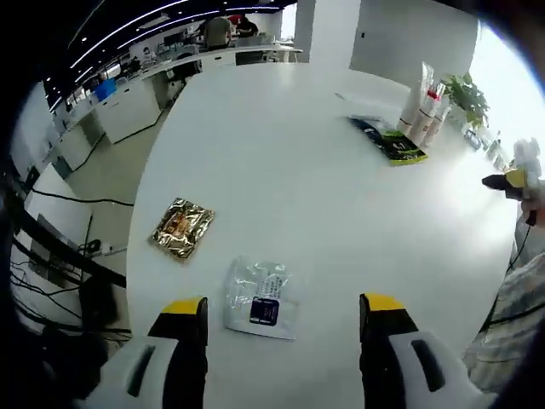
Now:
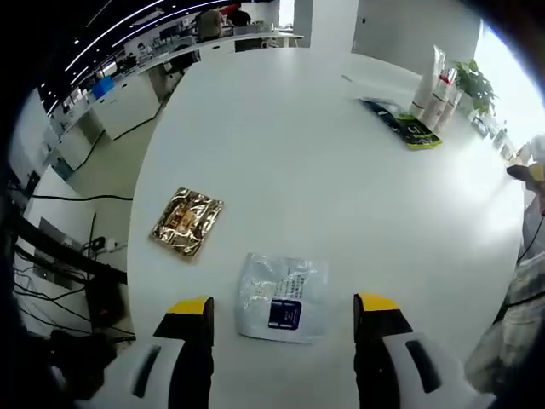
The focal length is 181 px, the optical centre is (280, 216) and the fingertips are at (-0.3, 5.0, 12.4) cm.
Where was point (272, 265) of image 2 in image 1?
[254, 268]
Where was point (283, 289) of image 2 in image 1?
[263, 289]
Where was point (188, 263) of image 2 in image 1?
[182, 264]
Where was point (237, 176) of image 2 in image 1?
[228, 189]
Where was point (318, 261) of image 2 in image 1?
[300, 266]
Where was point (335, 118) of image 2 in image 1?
[323, 136]
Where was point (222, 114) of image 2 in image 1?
[219, 129]
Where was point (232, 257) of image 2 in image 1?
[221, 260]
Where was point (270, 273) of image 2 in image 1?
[252, 275]
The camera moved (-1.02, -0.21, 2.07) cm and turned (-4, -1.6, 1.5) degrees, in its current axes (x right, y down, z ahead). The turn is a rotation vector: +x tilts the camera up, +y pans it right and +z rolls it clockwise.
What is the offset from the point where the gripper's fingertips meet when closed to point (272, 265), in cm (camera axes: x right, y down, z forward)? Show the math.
Same point in image 1: (254, 268)
Lens distortion: too large to triangulate
Depth by eye: about 13.4 cm
Right of the camera: about -0.6 cm
Down from the camera: about 3.8 cm
Offset = (right, down, depth) - fingertips = (-0.6, 3.8, 13.4) - (-0.3, 5.0, 12.4) = (-0.3, -1.2, 1.0) cm
Between the fingers? maybe
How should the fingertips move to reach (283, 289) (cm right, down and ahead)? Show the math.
Same point in image 1: (263, 289)
Lens distortion: too large to triangulate
Depth by eye: about 12.6 cm
Right of the camera: about 0.2 cm
Down from the camera: about 5.4 cm
Offset = (right, down, depth) - fingertips = (0.2, 5.4, 12.6) - (-0.3, 5.0, 12.4) = (0.5, 0.4, 0.2) cm
Between the fingers? yes
